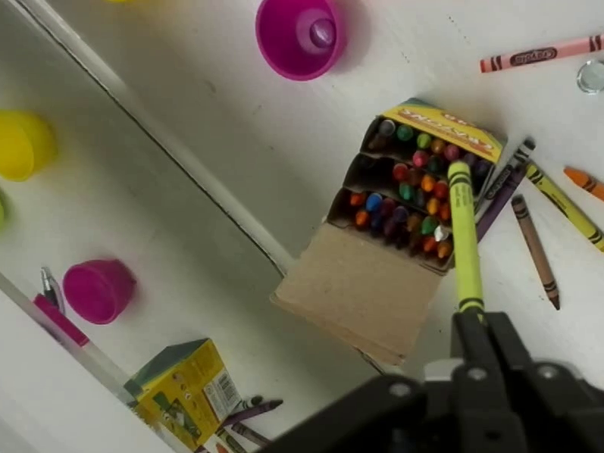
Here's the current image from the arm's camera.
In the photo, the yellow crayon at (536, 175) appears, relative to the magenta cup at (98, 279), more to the right.
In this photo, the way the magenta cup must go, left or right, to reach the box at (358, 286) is right.
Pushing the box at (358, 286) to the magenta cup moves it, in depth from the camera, farther
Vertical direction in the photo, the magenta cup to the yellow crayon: up.
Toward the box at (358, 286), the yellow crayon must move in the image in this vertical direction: down.
